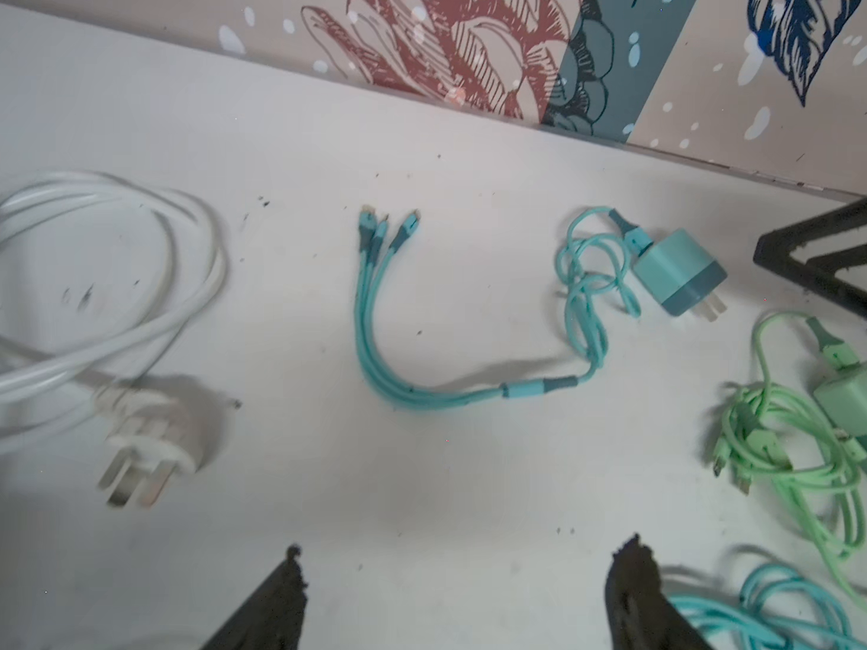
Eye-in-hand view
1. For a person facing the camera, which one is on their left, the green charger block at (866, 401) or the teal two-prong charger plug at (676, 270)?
the green charger block
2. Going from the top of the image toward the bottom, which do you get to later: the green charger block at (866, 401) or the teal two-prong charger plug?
the green charger block
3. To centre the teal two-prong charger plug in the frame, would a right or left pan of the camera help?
right
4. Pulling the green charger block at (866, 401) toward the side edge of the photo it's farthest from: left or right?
left
